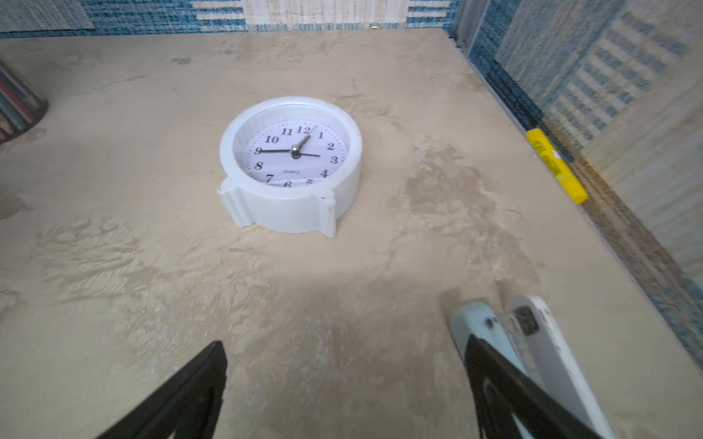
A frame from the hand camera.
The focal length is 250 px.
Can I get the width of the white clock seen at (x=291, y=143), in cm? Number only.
9.9
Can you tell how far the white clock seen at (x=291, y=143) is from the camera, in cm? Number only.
20.8
